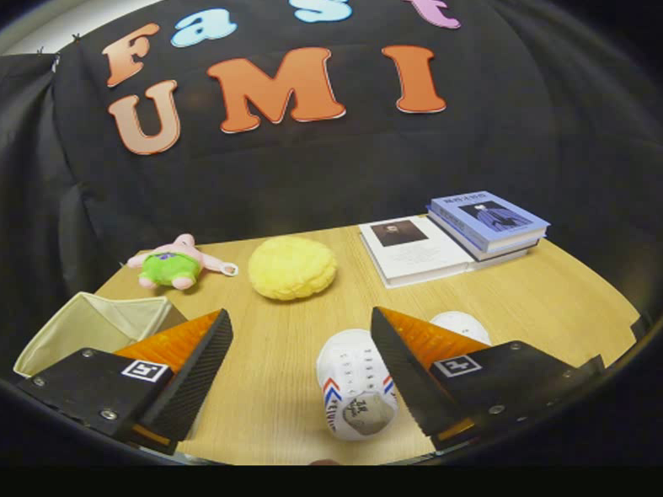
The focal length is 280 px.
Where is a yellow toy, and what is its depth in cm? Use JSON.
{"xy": [290, 264], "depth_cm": 43.8}
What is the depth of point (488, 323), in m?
0.317
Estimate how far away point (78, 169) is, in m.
0.811
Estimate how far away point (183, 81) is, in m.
0.664
